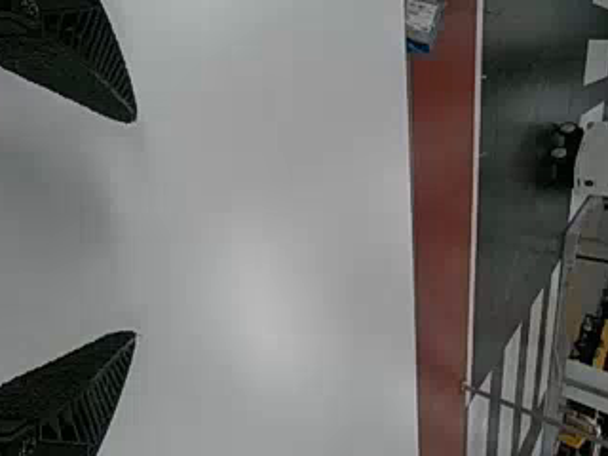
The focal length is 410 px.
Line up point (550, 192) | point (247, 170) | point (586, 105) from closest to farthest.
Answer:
point (247, 170), point (550, 192), point (586, 105)

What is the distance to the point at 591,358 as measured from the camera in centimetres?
674.2

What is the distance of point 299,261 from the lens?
33.5 centimetres

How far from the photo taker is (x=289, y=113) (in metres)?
0.302

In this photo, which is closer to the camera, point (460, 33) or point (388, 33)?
point (388, 33)

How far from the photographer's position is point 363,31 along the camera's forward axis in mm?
351

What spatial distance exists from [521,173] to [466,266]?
1239 millimetres

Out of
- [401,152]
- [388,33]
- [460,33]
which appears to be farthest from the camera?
[460,33]

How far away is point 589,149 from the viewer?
4020 millimetres

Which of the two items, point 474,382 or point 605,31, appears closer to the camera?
point 474,382

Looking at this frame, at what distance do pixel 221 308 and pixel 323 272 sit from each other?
11.0 cm

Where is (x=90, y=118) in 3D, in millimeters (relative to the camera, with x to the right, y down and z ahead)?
(-106, -54, 201)

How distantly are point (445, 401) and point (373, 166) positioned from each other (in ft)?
10.115

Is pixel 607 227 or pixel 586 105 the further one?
pixel 607 227

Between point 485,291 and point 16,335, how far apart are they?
3.492 m

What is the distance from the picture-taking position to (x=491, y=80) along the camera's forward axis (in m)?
2.778

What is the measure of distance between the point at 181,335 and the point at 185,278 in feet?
0.122

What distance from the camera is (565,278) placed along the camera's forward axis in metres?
5.667

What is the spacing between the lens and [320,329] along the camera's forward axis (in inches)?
14.56

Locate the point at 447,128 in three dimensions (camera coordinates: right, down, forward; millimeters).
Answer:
(830, -579, 2384)

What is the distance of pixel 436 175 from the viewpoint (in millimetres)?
2359

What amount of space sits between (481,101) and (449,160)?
57.3cm

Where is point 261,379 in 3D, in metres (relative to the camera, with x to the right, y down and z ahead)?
(-0.033, 0.118, 0.321)
